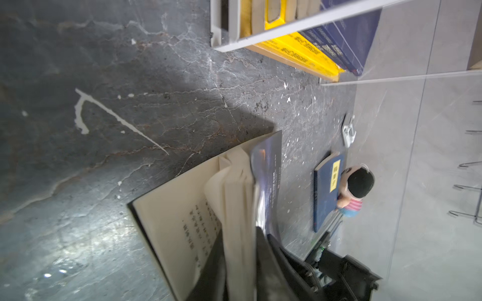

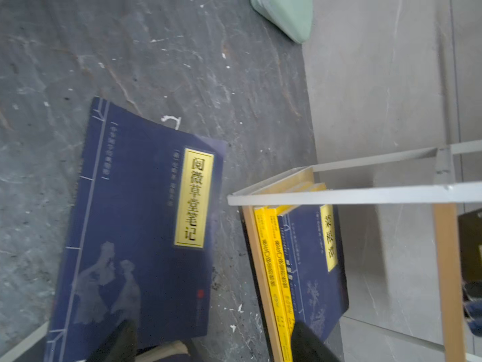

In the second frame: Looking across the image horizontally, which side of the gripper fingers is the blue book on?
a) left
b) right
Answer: a)
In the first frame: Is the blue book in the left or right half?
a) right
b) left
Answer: a)
